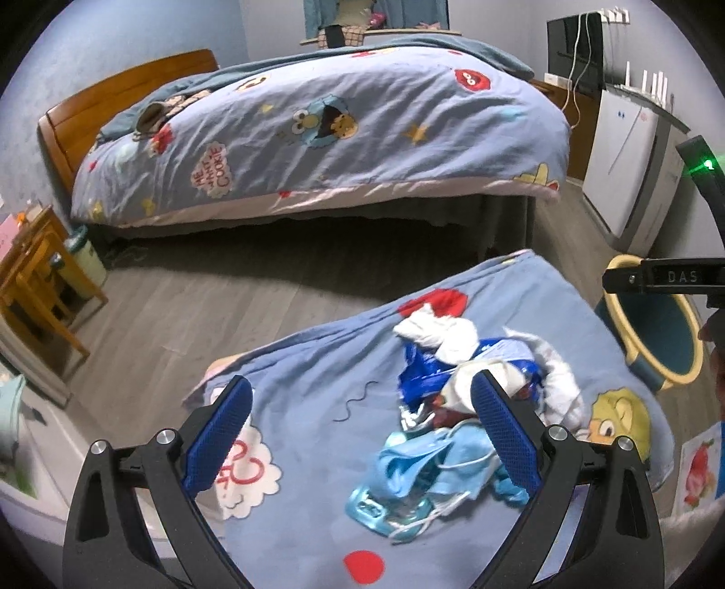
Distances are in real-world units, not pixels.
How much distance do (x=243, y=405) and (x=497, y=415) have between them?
9.7 cm

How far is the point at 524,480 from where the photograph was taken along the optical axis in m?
0.059

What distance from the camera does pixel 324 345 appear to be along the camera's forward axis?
305mm

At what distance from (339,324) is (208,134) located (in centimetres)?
63.9

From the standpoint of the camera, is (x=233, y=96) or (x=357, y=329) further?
(x=233, y=96)

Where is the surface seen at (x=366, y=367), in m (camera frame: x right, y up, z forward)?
(0.004, -0.072, 0.291)

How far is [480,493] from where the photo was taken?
19.5 centimetres

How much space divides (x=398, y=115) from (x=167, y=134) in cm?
70.0

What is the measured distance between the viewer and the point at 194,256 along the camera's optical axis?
884 mm

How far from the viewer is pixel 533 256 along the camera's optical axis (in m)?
0.381

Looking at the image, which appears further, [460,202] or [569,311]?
[460,202]

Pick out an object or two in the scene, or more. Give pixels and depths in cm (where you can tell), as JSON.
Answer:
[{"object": "floor", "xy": [204, 290], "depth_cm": 75.7}, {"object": "green indicator light", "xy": [707, 164]}, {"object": "bed", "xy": [317, 136], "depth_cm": 51.1}]

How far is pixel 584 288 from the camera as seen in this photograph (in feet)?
2.034

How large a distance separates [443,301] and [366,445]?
7.47 inches

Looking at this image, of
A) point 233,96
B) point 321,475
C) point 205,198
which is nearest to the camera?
point 321,475

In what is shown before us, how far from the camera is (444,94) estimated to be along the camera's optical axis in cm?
39.9

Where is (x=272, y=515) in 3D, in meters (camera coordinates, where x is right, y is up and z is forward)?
(-0.084, -0.201, 0.191)

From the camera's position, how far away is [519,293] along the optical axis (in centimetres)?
33.7
